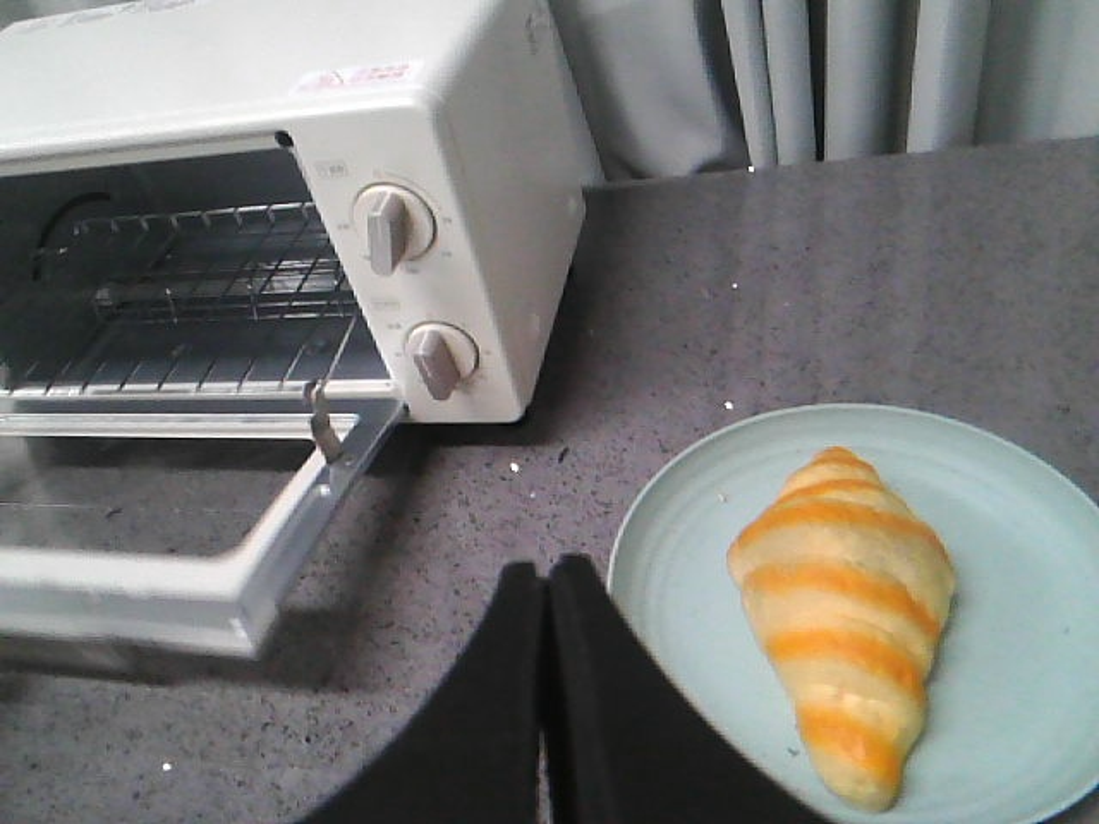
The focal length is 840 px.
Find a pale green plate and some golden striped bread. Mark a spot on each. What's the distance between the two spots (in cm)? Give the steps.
Pale green plate: at (1005, 754), depth ≈ 29.8 cm
Golden striped bread: at (845, 579), depth ≈ 31.2 cm
Offset across the image ≈ 7.7 cm
Depth offset = 31.2 − 29.8 = 1.4 cm
Straight-line distance = √(offset across the image² + depth offset²) = √(7.7² + 1.4²) = 7.8 cm
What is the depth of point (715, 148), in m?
0.669
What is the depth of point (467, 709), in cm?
7.7
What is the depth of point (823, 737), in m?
0.294
